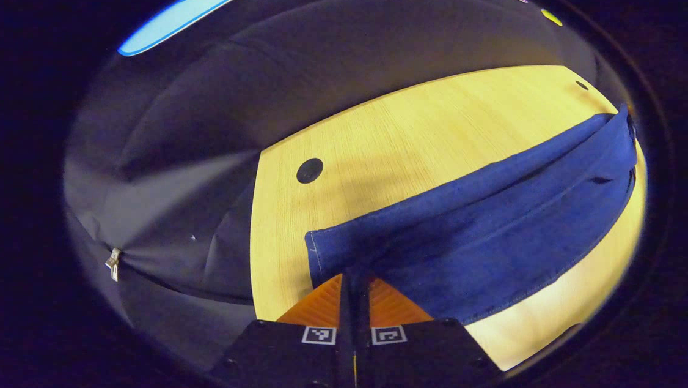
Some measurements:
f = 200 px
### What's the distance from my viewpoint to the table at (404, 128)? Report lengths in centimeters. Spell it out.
Twenty-eight centimetres

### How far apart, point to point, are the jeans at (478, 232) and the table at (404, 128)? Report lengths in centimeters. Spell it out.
Twenty centimetres

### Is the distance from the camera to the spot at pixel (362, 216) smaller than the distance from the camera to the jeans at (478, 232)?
No

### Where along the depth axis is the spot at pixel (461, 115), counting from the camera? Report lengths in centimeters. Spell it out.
Twenty-four centimetres

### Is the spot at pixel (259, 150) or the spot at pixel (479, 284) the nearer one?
The spot at pixel (479, 284)

